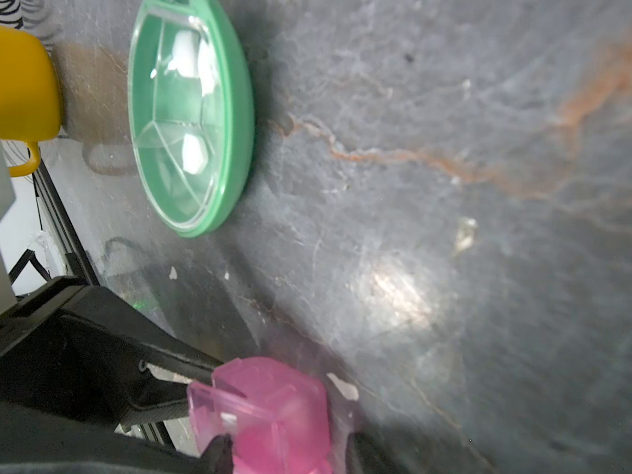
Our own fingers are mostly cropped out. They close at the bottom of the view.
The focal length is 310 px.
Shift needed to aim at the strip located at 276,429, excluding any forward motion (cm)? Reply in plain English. Move the gripper 0.4 cm left and 1.4 cm up.
